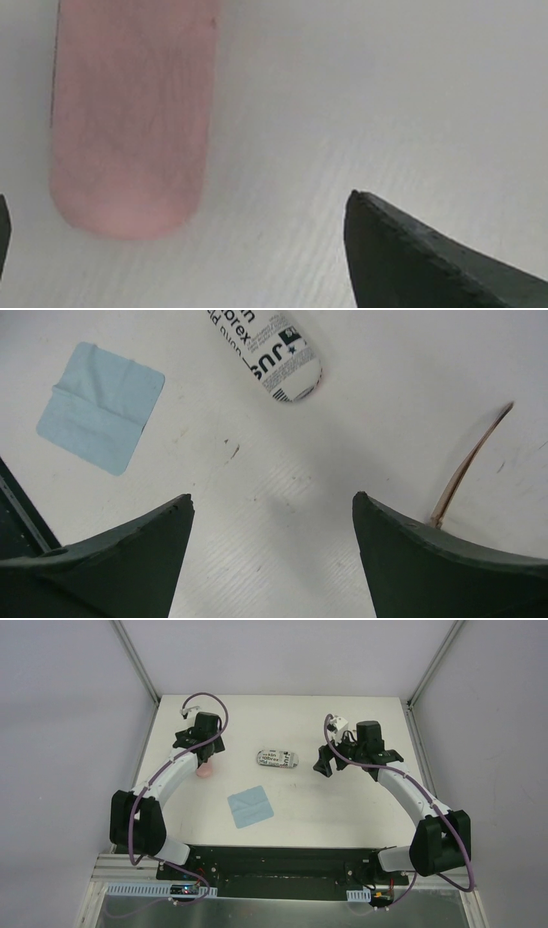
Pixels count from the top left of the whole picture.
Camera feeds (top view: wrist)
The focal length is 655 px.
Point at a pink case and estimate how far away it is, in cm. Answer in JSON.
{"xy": [139, 30], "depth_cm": 24.3}
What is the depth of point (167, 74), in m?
0.245
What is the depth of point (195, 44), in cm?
24.7
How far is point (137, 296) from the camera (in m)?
0.284
